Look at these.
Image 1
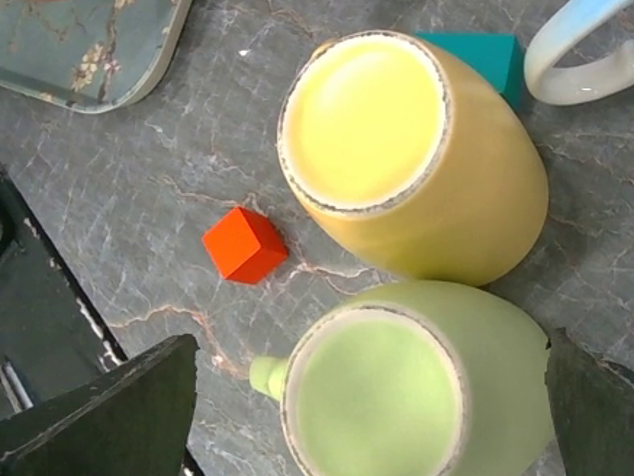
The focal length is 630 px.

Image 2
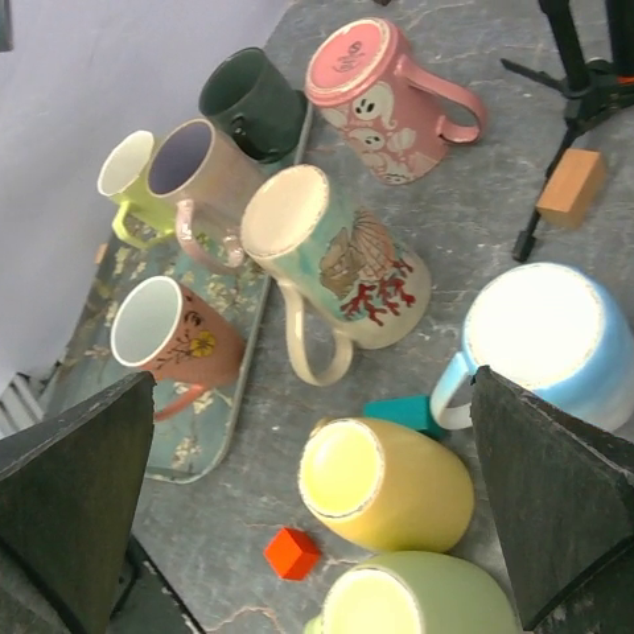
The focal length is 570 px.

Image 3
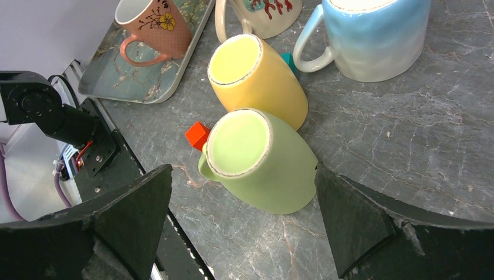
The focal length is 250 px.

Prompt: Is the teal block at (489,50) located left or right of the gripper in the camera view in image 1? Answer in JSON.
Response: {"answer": "right"}

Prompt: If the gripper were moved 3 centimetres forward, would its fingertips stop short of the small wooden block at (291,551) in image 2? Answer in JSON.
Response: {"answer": true}

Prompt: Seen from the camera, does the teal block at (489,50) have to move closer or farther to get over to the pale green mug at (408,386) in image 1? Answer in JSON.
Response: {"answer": "closer"}

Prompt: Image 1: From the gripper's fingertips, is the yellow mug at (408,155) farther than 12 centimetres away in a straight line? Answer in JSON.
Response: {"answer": false}

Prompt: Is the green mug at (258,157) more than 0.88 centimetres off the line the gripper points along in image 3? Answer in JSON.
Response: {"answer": true}

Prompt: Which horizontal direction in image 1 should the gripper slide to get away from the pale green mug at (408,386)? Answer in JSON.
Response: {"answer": "left"}

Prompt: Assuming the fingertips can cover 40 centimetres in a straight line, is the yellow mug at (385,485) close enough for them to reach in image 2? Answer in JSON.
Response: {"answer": true}

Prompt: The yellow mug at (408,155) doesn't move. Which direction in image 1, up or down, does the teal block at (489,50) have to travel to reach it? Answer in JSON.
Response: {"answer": "down"}

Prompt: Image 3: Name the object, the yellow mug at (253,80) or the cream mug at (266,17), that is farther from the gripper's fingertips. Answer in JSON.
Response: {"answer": "cream mug"}

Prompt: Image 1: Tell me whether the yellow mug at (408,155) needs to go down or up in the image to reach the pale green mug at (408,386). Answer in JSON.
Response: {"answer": "down"}

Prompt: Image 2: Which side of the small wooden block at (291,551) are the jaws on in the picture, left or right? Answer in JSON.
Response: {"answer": "right"}

